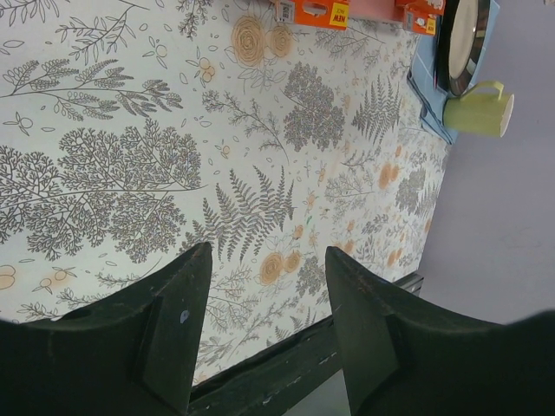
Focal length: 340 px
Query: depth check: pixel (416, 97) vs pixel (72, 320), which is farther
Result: pixel (416, 97)
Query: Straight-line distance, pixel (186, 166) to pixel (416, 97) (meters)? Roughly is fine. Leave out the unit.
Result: 0.48
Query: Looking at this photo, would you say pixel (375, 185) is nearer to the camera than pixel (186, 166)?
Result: Nope
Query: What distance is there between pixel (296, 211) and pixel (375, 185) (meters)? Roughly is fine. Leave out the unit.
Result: 0.21
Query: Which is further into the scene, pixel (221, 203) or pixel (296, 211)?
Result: pixel (296, 211)
